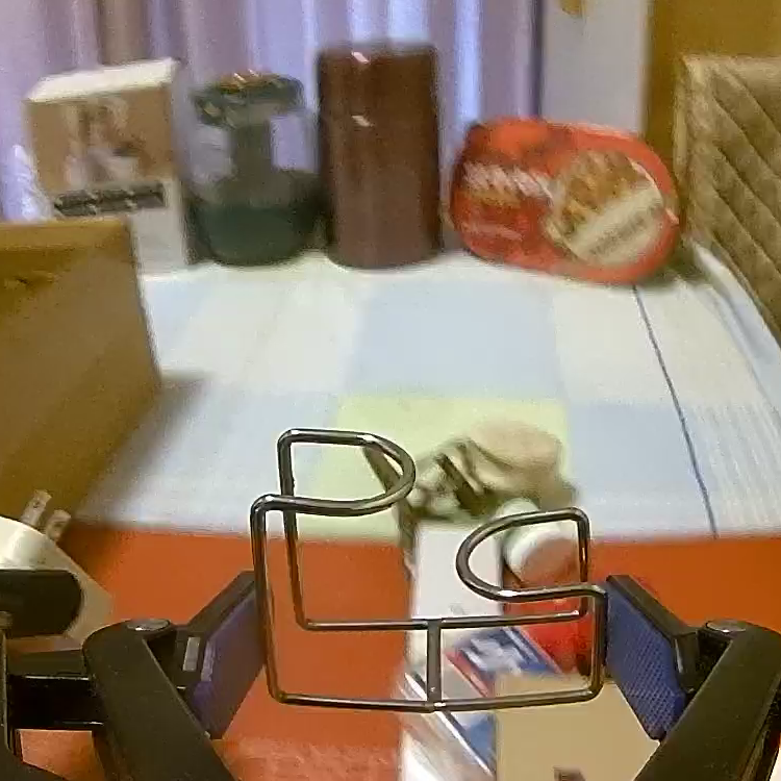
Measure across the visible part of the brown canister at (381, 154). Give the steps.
Actual span ≈ 10.3 cm
Endpoints: (321, 157), (440, 153)
Apparent span = √((440 - 321)² + (157 - 153)²) = 119 px
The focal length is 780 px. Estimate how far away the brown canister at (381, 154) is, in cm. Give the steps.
Distance from the camera = focal length · actual span / apparent span = 780 · 10.3 / 119 = 67.5 cm
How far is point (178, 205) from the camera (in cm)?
65.7
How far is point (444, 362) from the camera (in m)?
0.553
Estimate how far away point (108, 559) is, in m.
0.387
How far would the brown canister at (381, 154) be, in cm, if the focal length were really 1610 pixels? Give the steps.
Distance from the camera = focal length · actual span / apparent span = 1610 · 10.3 / 119 = 139.4 cm
